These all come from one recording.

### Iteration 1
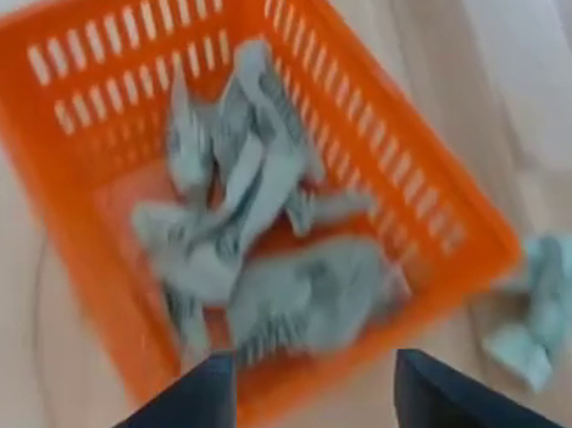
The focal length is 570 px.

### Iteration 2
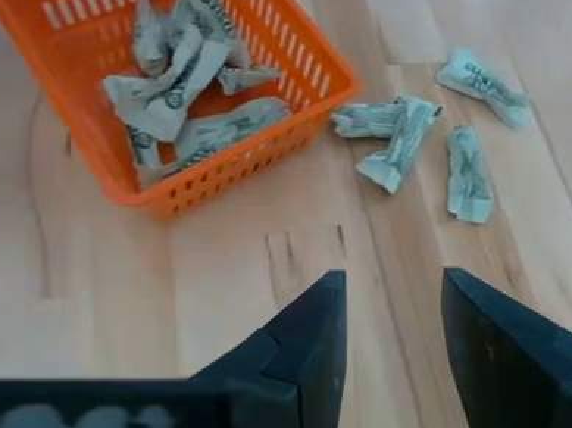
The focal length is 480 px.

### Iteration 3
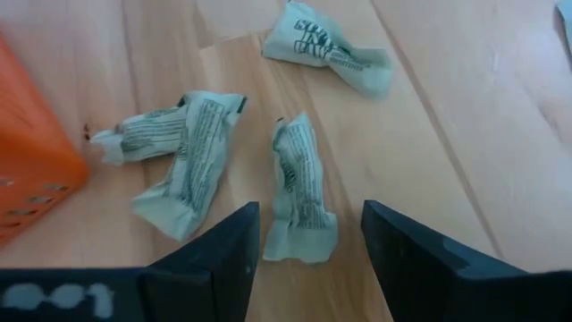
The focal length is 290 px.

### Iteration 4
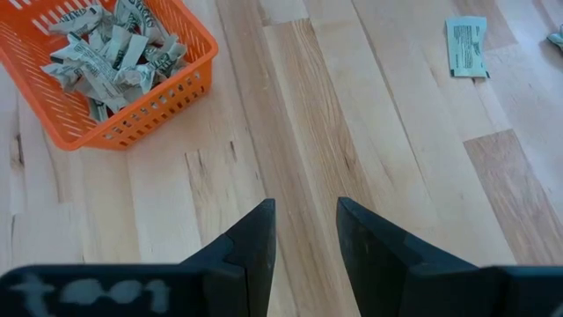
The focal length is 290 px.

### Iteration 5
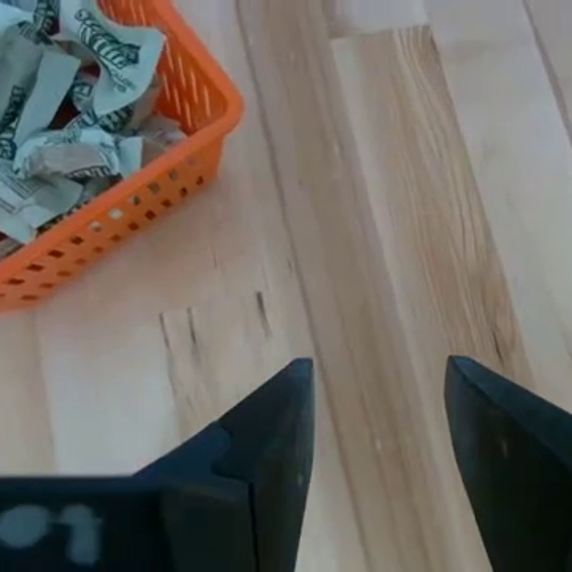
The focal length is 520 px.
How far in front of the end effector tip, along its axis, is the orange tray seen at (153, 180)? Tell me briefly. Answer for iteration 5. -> It's 48 millimetres.

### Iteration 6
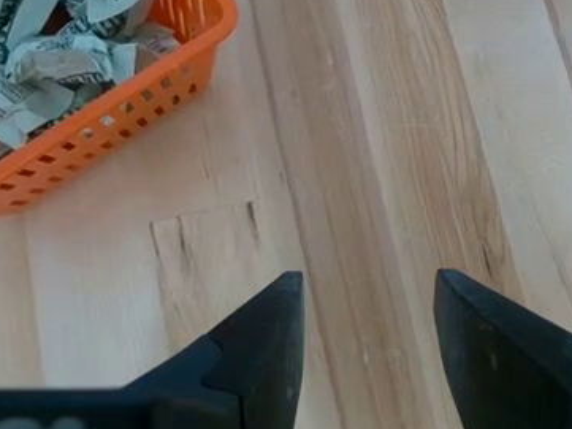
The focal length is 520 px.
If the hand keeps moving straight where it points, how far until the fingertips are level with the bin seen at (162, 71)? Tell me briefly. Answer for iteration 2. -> 163 millimetres from the fingertips.
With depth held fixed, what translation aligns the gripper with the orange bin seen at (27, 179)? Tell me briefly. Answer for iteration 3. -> Roughly 94 millimetres to the left and 19 millimetres up.
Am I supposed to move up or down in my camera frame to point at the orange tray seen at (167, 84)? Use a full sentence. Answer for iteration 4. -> Shift up, then it points at the orange tray seen at (167, 84).
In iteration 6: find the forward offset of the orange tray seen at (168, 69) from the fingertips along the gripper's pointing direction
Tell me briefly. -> 49 millimetres in the pointing direction.
